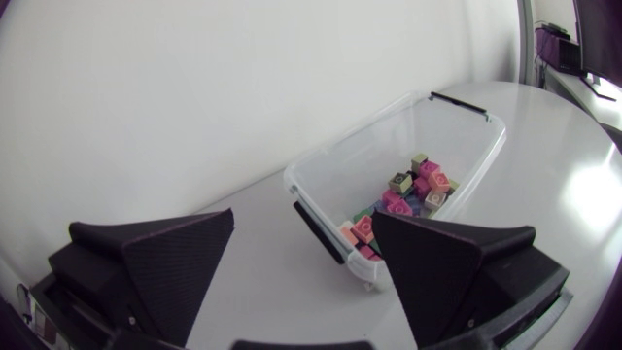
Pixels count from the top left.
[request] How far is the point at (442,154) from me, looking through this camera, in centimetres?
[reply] 34.5
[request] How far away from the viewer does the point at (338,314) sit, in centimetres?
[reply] 26.6
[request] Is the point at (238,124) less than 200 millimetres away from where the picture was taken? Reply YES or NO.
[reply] NO.
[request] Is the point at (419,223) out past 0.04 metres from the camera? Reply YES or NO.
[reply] YES.
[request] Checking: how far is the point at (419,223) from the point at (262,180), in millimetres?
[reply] 546
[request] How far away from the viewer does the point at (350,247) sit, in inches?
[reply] 7.0
